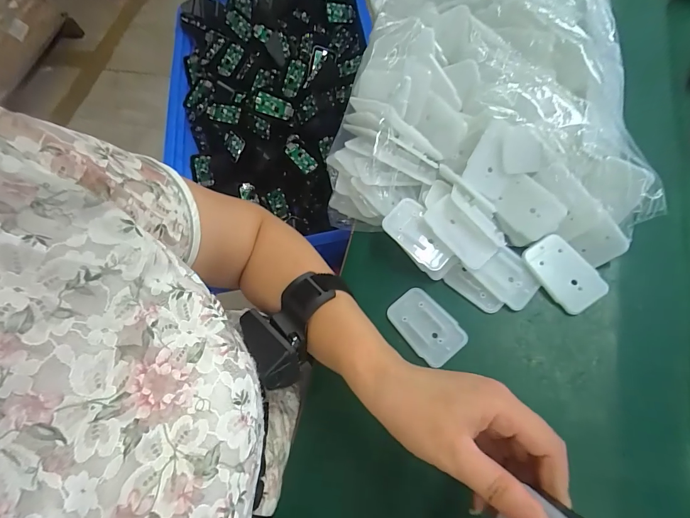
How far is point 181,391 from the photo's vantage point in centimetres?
18.9

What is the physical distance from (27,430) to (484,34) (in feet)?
1.435

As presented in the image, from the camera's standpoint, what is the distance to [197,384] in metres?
0.192

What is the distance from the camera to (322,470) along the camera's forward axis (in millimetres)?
327

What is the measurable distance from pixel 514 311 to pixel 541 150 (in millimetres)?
144

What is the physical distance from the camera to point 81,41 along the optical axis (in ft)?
5.270

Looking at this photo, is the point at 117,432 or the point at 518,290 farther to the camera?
the point at 518,290

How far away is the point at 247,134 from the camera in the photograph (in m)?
0.656

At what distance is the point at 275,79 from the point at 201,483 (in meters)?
0.651

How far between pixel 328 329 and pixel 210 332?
85 millimetres

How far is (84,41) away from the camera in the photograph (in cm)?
160.9

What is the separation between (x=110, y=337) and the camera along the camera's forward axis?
16.4 centimetres

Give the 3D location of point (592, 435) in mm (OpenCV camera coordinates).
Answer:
(188, 134, 274)

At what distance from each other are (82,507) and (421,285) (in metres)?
0.283

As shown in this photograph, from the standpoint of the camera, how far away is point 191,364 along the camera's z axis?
0.194 meters

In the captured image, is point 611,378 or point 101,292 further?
point 611,378

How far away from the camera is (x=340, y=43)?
0.665m

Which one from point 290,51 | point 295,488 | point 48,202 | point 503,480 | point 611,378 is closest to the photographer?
point 48,202

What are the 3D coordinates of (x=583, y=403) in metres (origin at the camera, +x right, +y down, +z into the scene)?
(0.189, 0.115, 0.286)

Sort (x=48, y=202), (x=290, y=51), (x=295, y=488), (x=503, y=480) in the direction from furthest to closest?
1. (x=290, y=51)
2. (x=295, y=488)
3. (x=503, y=480)
4. (x=48, y=202)

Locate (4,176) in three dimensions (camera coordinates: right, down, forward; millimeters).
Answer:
(-137, -33, 145)

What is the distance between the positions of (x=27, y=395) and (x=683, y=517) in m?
0.385

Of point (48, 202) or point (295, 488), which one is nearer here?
point (48, 202)
